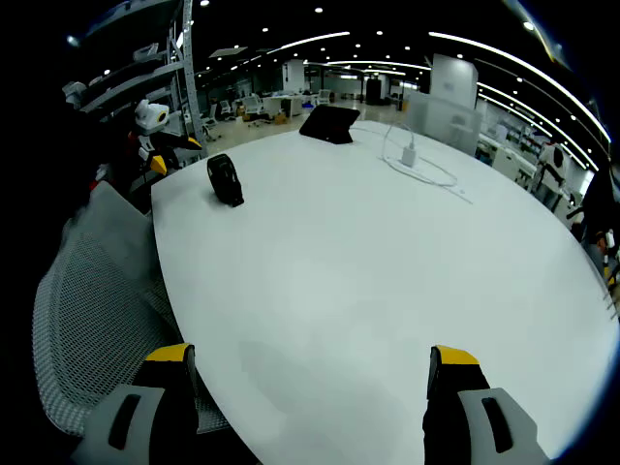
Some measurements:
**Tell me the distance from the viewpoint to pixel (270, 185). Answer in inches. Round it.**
16 in

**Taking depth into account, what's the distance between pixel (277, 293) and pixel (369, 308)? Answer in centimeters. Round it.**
10 cm

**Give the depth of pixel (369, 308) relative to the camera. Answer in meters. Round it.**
0.21 m

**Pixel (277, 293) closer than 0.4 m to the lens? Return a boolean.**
True

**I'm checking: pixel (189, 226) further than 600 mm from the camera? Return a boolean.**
False

